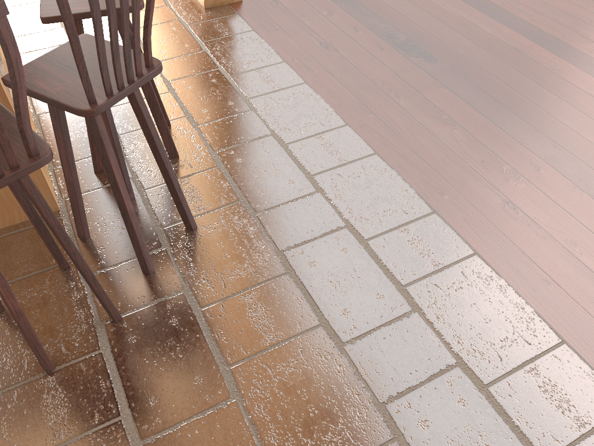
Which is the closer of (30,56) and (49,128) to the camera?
(49,128)

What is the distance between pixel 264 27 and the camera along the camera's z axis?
3889 mm

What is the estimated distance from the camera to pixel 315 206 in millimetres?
2571

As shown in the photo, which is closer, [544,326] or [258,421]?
[258,421]

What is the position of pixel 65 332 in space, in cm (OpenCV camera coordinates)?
(-93, 44, 207)

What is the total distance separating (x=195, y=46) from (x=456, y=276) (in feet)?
8.22

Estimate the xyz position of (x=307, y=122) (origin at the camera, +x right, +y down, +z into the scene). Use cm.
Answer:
(6, -60, 306)

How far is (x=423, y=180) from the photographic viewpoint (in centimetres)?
271

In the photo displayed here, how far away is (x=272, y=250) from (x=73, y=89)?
3.52 feet

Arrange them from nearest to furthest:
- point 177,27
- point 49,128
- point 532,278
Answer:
point 532,278
point 49,128
point 177,27

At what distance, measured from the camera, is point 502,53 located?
11.9ft

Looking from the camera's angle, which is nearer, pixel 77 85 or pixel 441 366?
pixel 77 85

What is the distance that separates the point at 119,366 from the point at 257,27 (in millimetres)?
2818

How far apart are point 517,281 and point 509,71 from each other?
182 centimetres

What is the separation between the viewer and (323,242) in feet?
7.90

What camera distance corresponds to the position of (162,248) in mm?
2378

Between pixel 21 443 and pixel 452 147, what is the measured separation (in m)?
2.46

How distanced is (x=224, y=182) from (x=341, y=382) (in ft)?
4.06

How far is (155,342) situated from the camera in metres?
2.04

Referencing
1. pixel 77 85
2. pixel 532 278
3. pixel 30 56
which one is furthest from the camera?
pixel 30 56

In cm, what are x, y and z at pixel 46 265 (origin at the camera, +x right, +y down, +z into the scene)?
(-112, 19, 231)

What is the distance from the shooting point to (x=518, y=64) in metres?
3.53

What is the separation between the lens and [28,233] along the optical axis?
2.44 meters
